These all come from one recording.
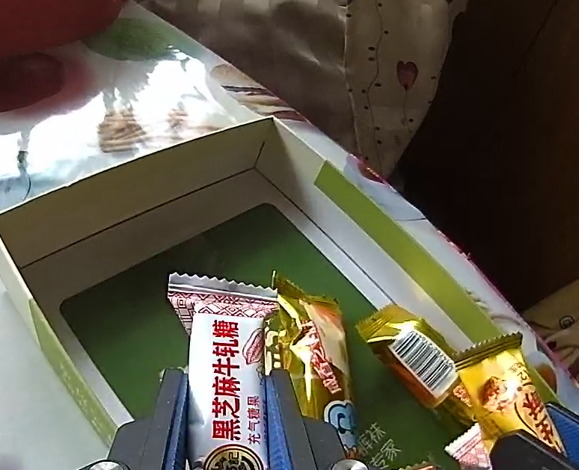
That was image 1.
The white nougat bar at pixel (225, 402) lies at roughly 106 millimetres from the camera.
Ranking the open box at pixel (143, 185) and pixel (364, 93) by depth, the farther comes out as pixel (364, 93).
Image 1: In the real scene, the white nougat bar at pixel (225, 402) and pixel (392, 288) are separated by 130 millimetres, point to point.
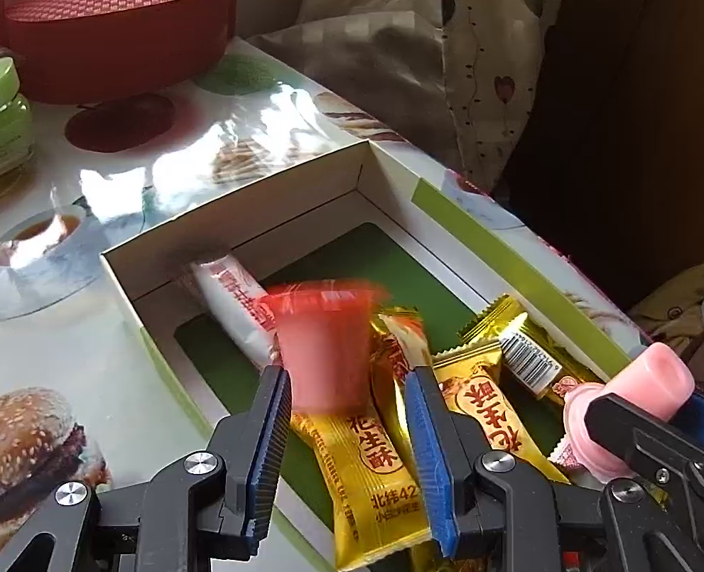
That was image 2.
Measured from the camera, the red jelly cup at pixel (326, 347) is 133 millimetres away.
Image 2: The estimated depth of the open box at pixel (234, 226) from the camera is 188 millimetres.
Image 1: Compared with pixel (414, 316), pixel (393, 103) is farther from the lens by 408 millimetres.
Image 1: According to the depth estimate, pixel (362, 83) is 572 millimetres from the camera.
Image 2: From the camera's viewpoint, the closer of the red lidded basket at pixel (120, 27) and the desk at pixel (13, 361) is the desk.
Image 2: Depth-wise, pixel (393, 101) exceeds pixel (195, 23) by 254 millimetres.
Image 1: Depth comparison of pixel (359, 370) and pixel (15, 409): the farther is pixel (359, 370).
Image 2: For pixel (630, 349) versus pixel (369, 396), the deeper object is pixel (630, 349).
